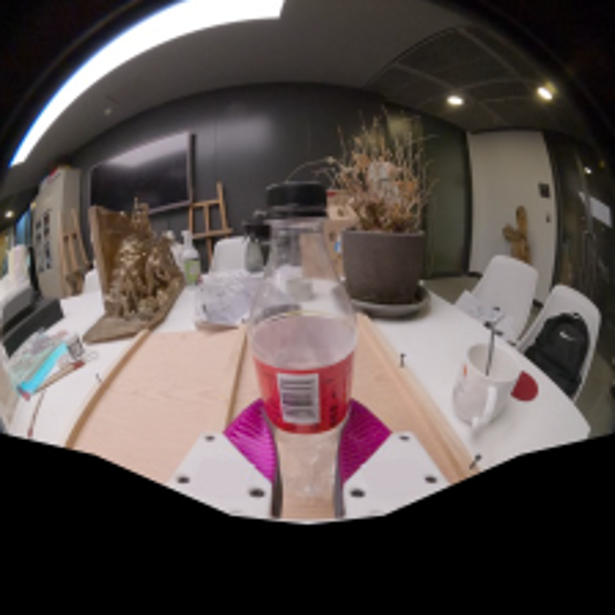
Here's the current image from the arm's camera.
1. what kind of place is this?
it looks like a meeting room or studio with a big white table, white chairs and a dark wall.
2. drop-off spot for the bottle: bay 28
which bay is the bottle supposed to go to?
bay 28
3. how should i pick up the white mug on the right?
grab it by the handle and keep it upright, since there's something sticking out of it.
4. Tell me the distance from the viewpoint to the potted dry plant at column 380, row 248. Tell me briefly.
Approximately 504 mm.
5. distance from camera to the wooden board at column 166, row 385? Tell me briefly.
Roughly 338 mm from the viewpoint.
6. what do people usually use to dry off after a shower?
a towel
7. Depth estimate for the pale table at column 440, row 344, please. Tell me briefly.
Maybe 431 mm.
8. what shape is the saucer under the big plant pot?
round and shallow
